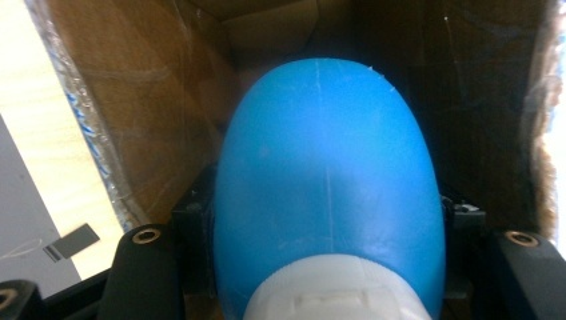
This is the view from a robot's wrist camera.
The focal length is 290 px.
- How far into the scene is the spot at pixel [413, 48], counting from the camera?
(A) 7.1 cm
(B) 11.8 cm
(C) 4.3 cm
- (B)
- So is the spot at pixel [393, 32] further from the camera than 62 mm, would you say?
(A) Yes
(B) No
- (A)
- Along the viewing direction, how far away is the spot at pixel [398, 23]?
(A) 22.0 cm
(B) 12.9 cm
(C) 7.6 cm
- (B)
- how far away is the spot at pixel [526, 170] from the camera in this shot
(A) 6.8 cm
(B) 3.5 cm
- (A)
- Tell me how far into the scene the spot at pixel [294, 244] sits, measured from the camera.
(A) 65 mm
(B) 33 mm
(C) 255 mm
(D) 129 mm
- (A)
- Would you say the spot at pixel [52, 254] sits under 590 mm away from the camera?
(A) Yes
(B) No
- (A)
